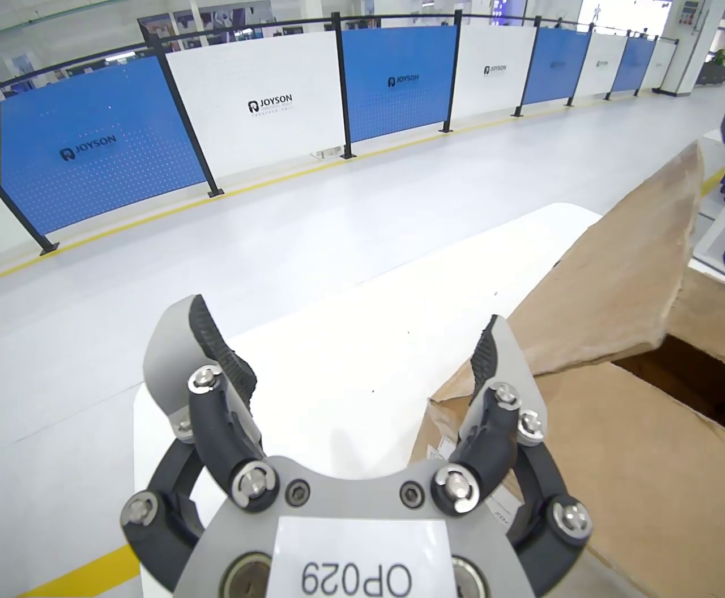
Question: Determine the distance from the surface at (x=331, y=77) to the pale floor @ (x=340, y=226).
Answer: 1.54 m

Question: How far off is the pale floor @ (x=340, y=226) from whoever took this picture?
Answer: 1.89 m

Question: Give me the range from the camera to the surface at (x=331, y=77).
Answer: 2.33 m

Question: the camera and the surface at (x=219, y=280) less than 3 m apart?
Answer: yes

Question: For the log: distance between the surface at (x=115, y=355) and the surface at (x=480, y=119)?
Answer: 4.49 m

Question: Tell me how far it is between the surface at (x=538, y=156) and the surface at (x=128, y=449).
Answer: 3.74 m

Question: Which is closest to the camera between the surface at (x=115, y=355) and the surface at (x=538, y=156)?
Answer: the surface at (x=115, y=355)

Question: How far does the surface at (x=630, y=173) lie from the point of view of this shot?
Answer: 2.29 m

